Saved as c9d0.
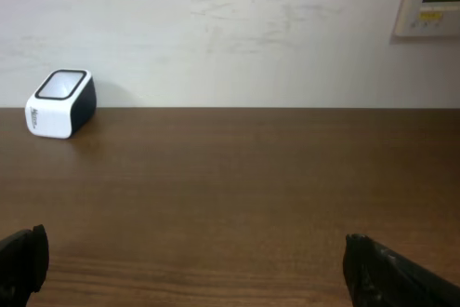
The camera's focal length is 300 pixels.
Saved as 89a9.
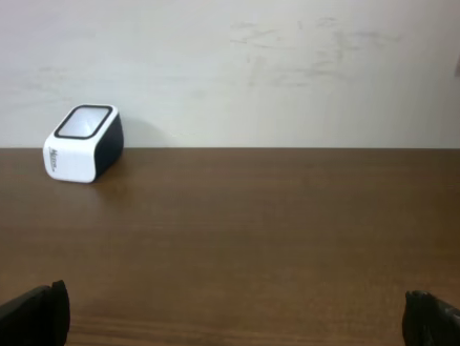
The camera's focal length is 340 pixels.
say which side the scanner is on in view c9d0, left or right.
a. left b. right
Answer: a. left
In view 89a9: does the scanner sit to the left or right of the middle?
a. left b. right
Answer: a. left
